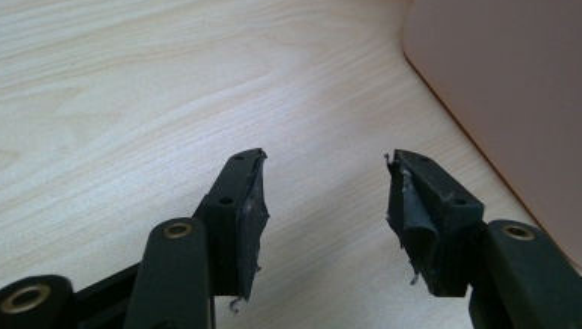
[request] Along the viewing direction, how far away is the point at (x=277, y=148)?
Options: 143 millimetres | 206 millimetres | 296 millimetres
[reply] 143 millimetres
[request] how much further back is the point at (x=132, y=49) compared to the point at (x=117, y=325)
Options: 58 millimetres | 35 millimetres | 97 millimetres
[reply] 97 millimetres
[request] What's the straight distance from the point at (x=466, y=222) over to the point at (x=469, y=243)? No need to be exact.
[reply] 5 millimetres
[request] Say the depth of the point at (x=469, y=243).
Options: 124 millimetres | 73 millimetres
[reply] 73 millimetres
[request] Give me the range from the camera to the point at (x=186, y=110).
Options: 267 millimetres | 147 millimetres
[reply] 147 millimetres
